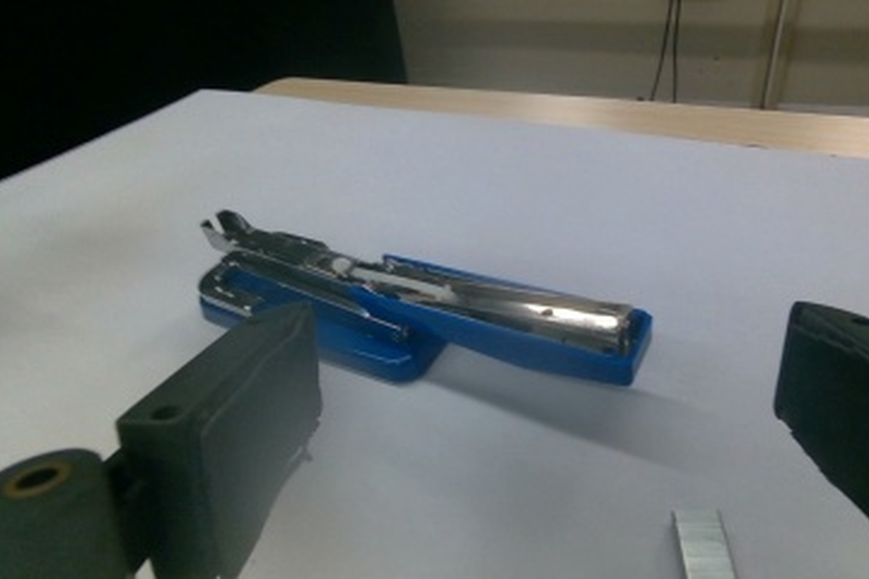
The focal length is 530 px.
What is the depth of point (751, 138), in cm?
35.1
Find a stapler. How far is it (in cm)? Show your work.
Pixel: (421, 310)
Endpoints: (402, 380), (430, 263)
Span in pixels = √((430 − 402)² + (380 − 263)²) = 120 px
True span ≈ 4.7 cm
Distance from the camera = focal length × true span ÷ span in pixels = 530 × 4.7 ÷ 120 = 20.8 cm
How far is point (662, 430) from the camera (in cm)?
17.4
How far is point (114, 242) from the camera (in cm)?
32.9
